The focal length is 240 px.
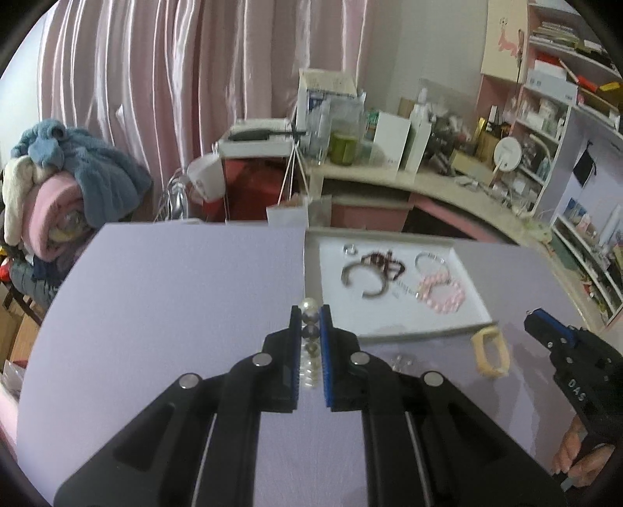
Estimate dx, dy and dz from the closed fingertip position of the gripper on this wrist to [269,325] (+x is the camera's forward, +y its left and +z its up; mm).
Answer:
(153, 51, -51)

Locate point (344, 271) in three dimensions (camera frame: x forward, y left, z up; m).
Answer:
(0.359, -0.051, -0.025)

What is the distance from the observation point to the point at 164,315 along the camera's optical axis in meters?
0.269

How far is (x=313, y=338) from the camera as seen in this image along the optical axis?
11.6 cm

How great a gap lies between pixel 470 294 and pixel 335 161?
55.0 centimetres

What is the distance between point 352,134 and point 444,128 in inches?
20.83

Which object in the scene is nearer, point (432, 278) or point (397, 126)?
point (432, 278)

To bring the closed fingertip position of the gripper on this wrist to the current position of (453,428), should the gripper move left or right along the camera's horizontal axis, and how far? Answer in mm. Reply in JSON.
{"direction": "right", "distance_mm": 36}

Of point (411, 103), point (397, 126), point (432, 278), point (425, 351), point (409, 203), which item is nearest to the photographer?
point (425, 351)

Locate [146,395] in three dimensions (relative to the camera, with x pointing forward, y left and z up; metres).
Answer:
(0.187, 0.184, -0.158)

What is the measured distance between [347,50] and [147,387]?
1137mm

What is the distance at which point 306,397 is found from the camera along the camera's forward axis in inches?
8.66

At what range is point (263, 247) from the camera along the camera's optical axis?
38.7cm

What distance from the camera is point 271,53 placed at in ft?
2.237

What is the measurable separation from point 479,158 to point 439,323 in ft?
3.535

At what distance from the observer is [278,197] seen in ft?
2.240

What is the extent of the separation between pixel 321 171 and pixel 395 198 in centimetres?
30.4

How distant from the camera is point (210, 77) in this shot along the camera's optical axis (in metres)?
0.682

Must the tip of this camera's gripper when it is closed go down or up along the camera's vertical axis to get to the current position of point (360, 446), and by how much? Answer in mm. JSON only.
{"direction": "down", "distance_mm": 159}

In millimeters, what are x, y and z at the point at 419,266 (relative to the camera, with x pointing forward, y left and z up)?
(387, -190, -20)

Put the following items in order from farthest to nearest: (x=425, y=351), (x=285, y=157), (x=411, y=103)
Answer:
(x=411, y=103) → (x=285, y=157) → (x=425, y=351)

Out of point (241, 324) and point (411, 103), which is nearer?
point (241, 324)

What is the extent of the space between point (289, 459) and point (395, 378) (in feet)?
0.648

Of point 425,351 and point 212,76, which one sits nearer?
point 425,351

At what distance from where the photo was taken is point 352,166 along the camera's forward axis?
2.396 ft

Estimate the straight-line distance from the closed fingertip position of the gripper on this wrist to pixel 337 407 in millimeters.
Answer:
69

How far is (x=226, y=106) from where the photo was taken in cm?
80.4
